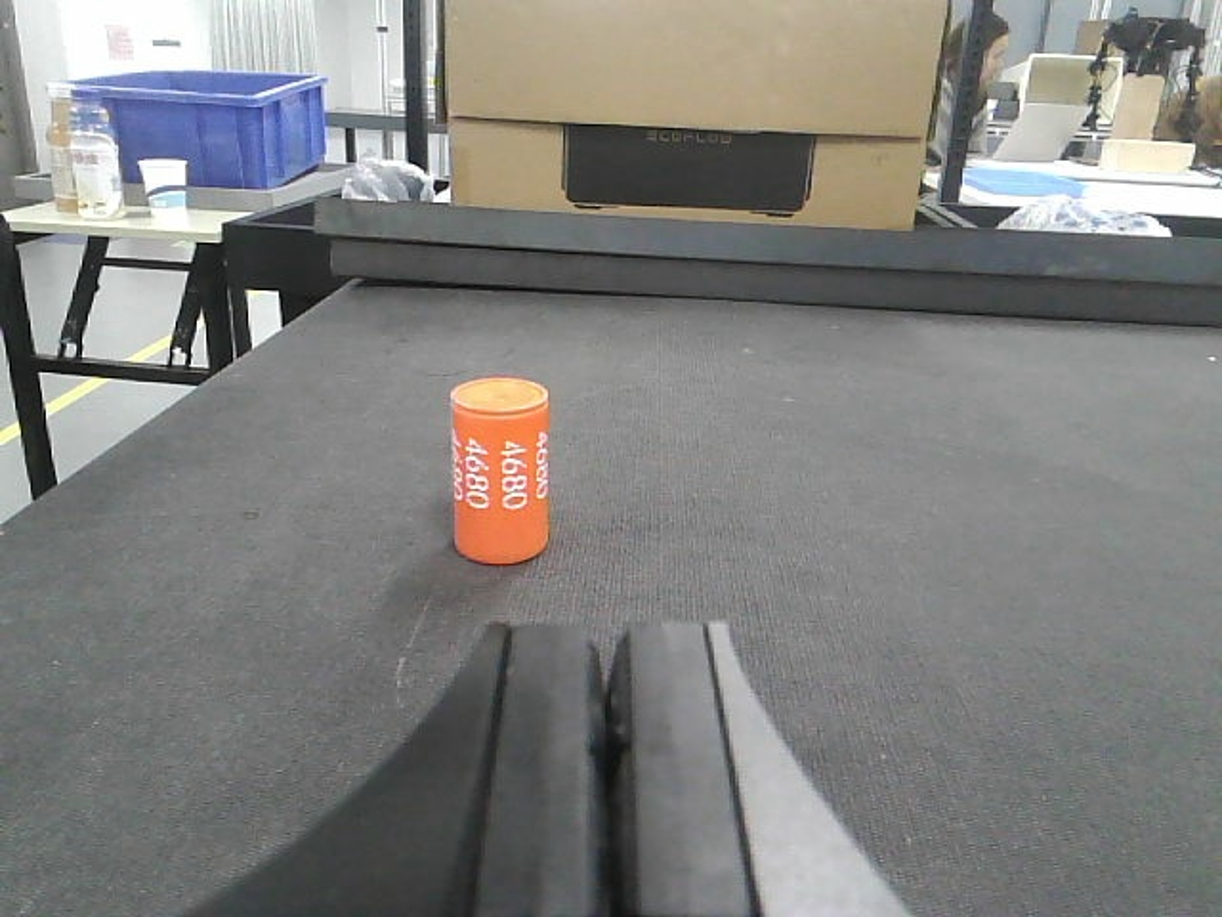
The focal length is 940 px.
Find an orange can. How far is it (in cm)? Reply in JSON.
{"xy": [499, 415], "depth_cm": 42.2}
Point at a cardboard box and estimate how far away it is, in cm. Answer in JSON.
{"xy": [701, 109], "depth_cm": 90.5}
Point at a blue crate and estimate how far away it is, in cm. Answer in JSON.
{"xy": [243, 128], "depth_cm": 150.7}
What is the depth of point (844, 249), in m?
0.917
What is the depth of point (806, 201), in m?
0.942
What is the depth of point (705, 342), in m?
0.810
